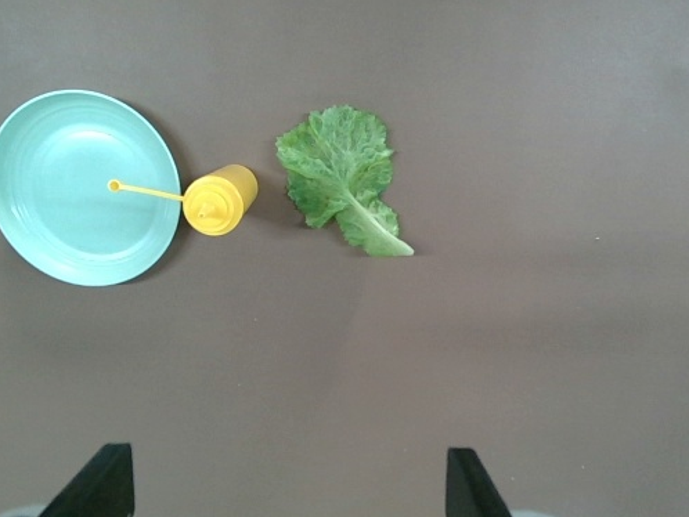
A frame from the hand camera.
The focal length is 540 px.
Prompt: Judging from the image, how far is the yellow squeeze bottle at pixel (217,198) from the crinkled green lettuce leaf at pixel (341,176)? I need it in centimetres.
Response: About 16.1 cm

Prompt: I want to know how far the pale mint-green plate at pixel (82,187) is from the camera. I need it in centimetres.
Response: About 55.3 cm

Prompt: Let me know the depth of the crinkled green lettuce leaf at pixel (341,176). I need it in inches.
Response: About 21.2 in

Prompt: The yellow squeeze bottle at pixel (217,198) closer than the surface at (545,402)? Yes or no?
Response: Yes

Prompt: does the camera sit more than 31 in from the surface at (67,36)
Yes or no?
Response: No

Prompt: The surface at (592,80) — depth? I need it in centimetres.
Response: About 54.2 cm

